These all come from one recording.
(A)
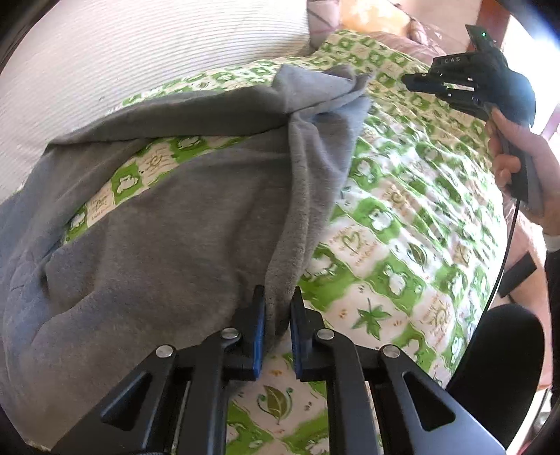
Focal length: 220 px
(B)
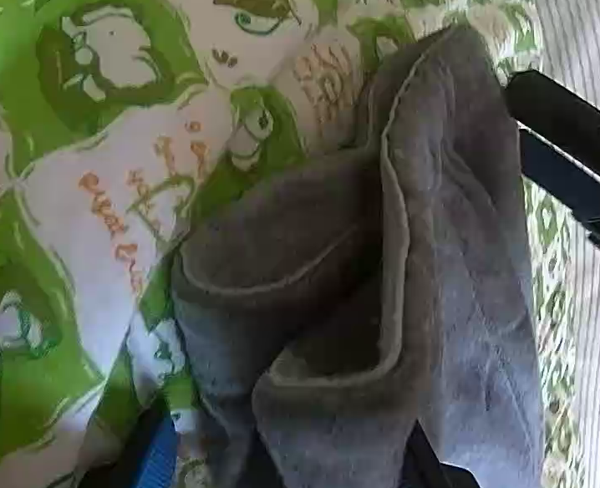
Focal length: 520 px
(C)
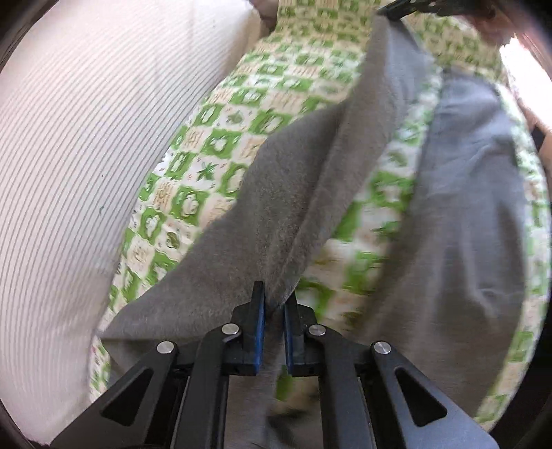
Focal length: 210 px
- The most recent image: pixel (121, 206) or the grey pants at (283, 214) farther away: Pixel (121, 206).
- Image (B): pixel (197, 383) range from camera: 11.3 cm.
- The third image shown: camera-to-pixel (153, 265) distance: 22.4 cm.
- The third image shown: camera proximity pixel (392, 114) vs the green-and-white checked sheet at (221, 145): Pixel (392, 114).
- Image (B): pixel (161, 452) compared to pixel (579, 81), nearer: Pixel (161, 452).
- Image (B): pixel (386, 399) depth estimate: 9.2 cm.
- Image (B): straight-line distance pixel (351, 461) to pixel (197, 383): 4.0 cm.
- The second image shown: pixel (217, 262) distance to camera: 10.8 cm.
